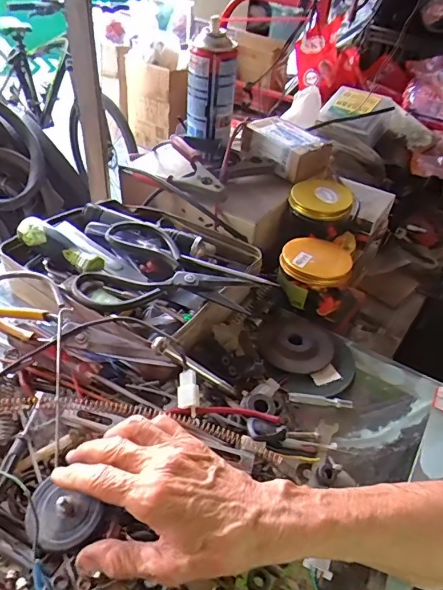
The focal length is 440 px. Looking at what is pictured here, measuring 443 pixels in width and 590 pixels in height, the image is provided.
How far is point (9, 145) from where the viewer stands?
2.137m

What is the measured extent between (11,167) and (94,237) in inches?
75.71

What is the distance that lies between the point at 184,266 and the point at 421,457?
0.295 m

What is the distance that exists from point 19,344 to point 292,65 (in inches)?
47.75

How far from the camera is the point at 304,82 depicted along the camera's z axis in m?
1.117

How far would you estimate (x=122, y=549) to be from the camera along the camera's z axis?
0.283m

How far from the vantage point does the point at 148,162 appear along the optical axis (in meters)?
0.722

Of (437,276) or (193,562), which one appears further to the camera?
(437,276)

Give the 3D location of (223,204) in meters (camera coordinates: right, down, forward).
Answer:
(0.003, -0.117, 0.570)

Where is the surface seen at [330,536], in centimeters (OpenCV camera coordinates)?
(7.2, 16.1, 29.4)

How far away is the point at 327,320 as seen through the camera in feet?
1.772

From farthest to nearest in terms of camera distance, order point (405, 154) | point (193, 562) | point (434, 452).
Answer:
point (405, 154) → point (434, 452) → point (193, 562)

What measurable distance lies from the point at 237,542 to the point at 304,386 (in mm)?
192

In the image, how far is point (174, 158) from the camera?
645mm

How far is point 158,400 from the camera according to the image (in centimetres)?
40.4

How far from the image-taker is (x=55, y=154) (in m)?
2.173

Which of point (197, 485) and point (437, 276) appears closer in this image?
point (197, 485)

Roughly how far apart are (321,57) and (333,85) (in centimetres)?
11.4

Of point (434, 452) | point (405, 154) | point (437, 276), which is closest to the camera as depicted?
point (434, 452)

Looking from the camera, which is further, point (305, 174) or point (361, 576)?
point (305, 174)

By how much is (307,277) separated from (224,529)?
302 mm

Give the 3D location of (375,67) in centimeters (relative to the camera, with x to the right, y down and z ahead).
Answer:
(38.1, -56.2, 108.9)

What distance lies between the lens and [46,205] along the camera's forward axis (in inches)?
85.59
